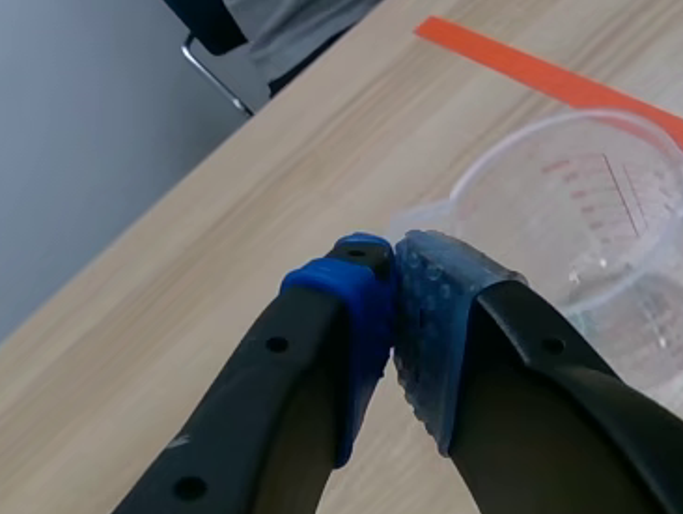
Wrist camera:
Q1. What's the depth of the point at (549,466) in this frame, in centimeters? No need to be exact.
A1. 8 cm

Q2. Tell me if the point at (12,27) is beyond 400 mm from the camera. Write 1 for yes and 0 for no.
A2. 1

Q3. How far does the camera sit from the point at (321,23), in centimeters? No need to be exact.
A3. 84 cm

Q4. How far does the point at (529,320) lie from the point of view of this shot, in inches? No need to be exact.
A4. 4 in

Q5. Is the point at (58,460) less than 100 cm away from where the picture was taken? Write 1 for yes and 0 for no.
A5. 1

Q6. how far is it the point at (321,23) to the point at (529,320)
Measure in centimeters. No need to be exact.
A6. 80 cm

